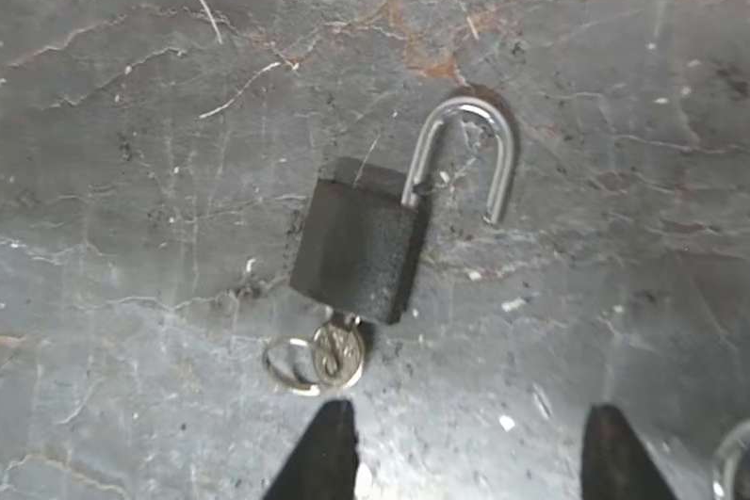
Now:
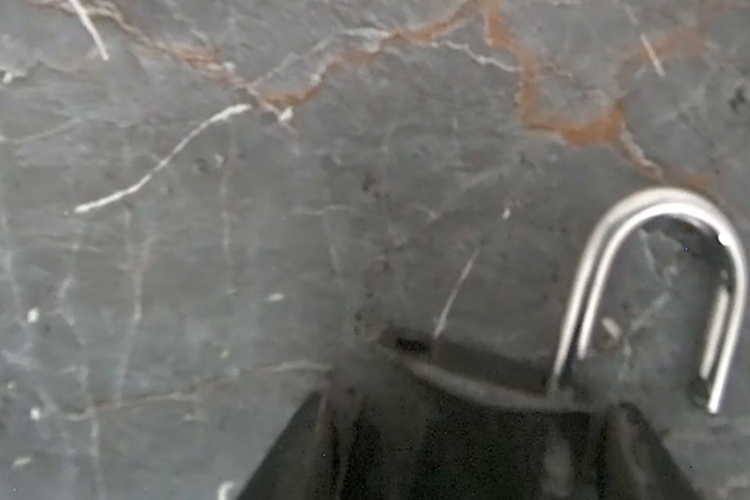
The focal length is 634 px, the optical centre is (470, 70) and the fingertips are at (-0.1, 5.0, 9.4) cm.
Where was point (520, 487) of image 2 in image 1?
[374, 244]
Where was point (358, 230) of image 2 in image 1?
[323, 124]
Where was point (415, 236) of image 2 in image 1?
[350, 127]
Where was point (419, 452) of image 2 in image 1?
[329, 228]
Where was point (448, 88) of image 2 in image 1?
[370, 49]
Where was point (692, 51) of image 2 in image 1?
[493, 24]
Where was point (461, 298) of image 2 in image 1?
[370, 160]
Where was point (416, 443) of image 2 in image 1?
[328, 224]
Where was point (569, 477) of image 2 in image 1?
[403, 247]
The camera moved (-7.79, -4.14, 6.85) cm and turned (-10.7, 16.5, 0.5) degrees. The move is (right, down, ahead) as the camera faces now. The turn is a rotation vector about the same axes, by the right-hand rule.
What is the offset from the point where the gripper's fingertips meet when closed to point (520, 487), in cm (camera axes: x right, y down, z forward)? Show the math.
Match in image 1: (374, 244)
Lens distortion: small
Corrected for the turn = (374, 244) rotated by (10.7, -16.5, -0.5) degrees = (181, 132)
Parallax in y = 132 - 487 = -355 px
Pixels from centre = 132 - 70 = 62 px
Depth = (focal length × move down - pixels from centre × move ahead) / parallax = (634 × (-4.14) - 62 × 6.85) / (-355) = (-2624.76 - 424.7) / (-355) = -3049.46 / (-355) = 8.6 cm
Right of the camera ≈ 0.7 cm
Down from the camera ≈ 5.3 cm
From the fingertips = (right, down, depth) - fingertips = (0.7, 5.3, 8.6) - (-0.1, 5.0, 9.4) = (0.8, 0.3, -0.8) cm
Between the fingers? yes
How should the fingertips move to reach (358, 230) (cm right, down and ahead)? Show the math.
Match in image 1: (323, 124)
Lens distortion: small
Corrected for the turn = (323, 124) rotated by (10.7, -16.5, -0.5) degrees = (110, 6)
Parallax in x = 110 - 358 = -248 px
Pixels from centre = 110 - 470 = -360 px
Depth = (focal length × move right - pixels from centre × move ahead) / parallax = (634 × (-7.79) - (-360) × 6.85) / (-248) = (-4938.86 - (-2466)) / (-248) = -2472.86 / (-248) = 10.0 cm
Right of the camera ≈ -1.8 cm
Down from the camera ≈ 2.3 cm
From the fingertips = (right, down, depth) - fingertips = (-1.8, 2.3, 10.0) - (-0.1, 5.0, 9.4) = (-1.7, -2.7, 0.6) cm
Between the fingers? no
